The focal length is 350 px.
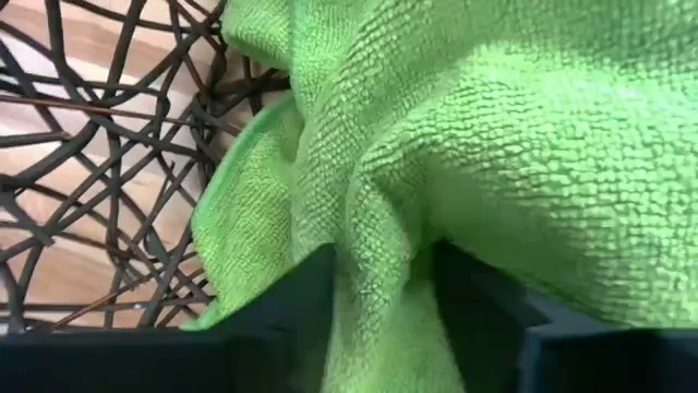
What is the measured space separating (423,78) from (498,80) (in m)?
0.019

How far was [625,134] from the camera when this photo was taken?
0.066 metres

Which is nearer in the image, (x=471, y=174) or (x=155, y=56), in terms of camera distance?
(x=471, y=174)

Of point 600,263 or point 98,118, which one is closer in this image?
point 600,263

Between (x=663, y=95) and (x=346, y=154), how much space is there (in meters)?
0.068

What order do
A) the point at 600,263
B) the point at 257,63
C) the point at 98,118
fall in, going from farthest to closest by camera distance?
the point at 257,63, the point at 98,118, the point at 600,263

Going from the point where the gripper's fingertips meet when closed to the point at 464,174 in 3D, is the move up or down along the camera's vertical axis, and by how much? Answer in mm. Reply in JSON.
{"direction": "up", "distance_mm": 23}

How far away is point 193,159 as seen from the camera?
16.3 centimetres

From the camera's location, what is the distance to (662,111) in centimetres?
6.6

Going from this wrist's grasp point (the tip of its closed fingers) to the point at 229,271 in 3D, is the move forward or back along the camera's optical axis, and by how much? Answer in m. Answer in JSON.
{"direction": "forward", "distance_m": 0.028}

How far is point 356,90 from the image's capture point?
9.0 cm

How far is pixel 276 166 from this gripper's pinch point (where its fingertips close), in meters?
0.057

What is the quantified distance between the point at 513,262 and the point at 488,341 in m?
0.020

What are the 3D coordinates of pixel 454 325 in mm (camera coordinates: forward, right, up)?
(88, 25, -32)

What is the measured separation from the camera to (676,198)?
0.064 metres

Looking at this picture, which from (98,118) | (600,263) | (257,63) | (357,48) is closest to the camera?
(600,263)

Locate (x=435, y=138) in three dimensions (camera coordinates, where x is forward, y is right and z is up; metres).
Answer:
(0.074, 0.017, 0.012)

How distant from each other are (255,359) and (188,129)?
0.142m

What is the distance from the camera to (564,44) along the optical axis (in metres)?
0.073

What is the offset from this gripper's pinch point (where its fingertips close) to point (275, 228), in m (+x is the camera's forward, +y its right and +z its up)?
(0.024, -0.041, 0.006)

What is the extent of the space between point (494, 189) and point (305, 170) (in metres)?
0.053

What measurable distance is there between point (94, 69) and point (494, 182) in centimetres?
17.1

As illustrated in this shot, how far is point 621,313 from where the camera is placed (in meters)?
0.068

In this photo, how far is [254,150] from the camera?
13.8 centimetres

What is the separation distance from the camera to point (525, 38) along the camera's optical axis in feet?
0.248

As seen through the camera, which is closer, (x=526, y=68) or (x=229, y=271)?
(x=526, y=68)

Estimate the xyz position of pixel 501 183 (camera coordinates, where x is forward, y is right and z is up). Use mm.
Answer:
(70, 29, 2)
